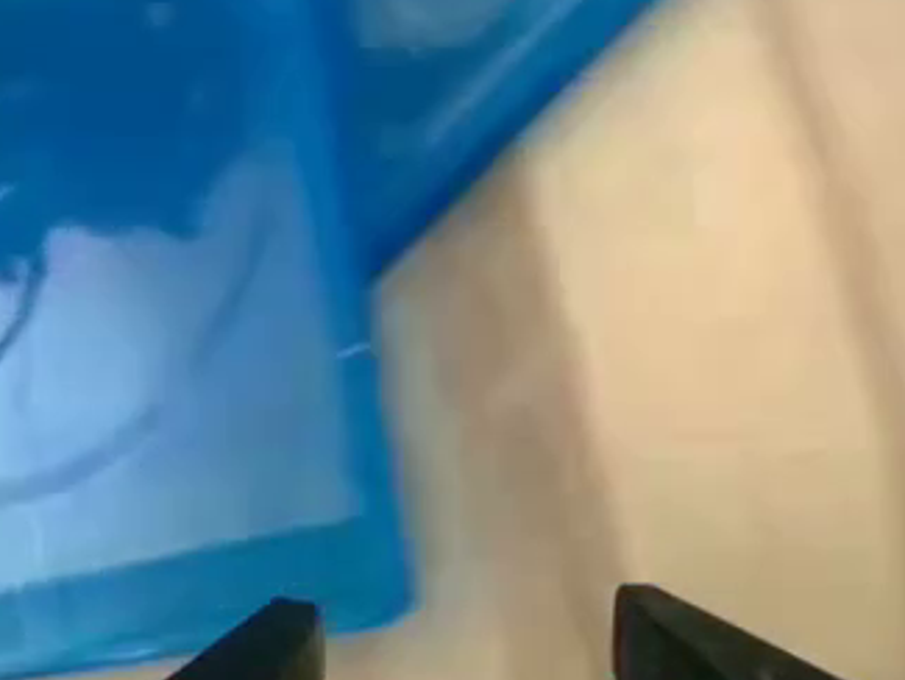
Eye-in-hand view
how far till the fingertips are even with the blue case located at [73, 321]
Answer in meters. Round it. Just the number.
0.07
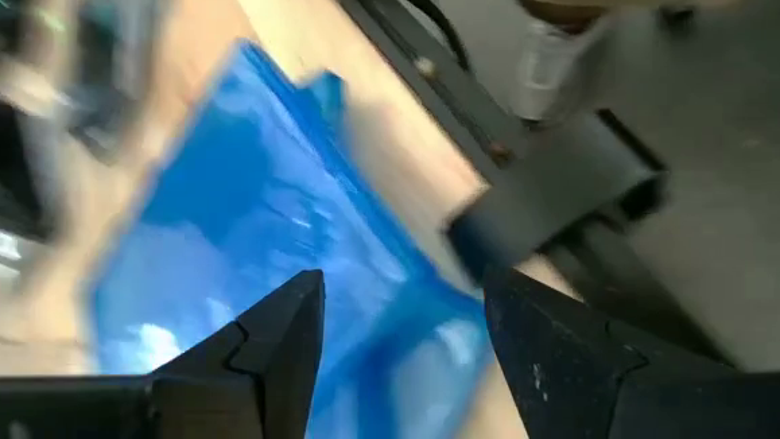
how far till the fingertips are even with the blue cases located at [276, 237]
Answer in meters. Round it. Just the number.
0.04
